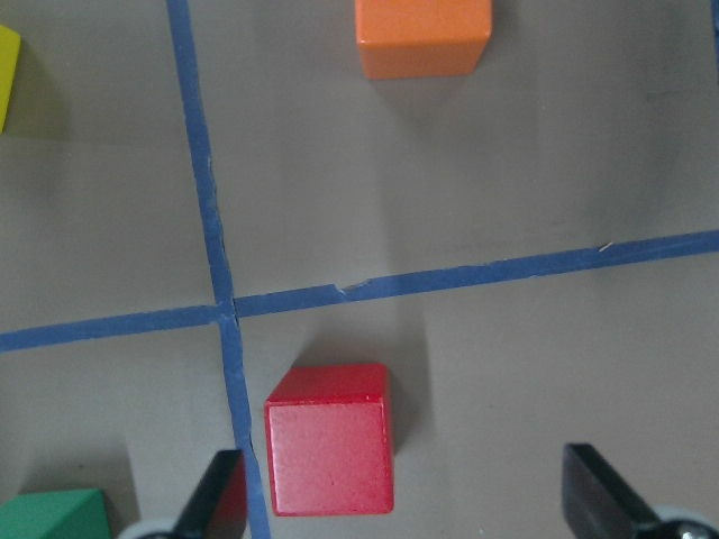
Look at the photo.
[request] Moving forward 20 cm, would the gripper's fingertips stop short of the green cube at pixel [69, 513]? Answer yes or no.
[reply] No.
[request] In the camera image, is the red block at pixel [328, 421] up or down from the yellow cube at pixel [8, 38]?
[reply] Down.
[request] I need the yellow cube at pixel [8, 38] at the red block at pixel [328, 421]. Do I move it left or right in the picture?
[reply] Right.
[request] In image coordinates, is the red block at pixel [328, 421] located right or left of the green cube at pixel [69, 513]?
[reply] Right.
[request] Would a person carrying the green cube at pixel [69, 513] over to the orange block at pixel [408, 38] have to move it toward the right or the left side of the photo?
[reply] Right.
